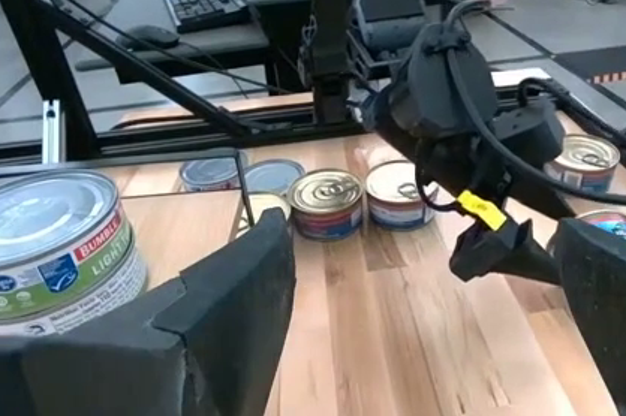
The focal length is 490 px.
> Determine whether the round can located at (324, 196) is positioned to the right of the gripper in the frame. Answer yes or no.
no
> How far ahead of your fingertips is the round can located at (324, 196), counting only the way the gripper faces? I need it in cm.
39.2cm
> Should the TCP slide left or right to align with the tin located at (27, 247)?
left
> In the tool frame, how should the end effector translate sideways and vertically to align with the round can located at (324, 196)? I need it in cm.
left 8.0cm, down 18.1cm
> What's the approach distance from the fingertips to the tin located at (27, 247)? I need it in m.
0.102m
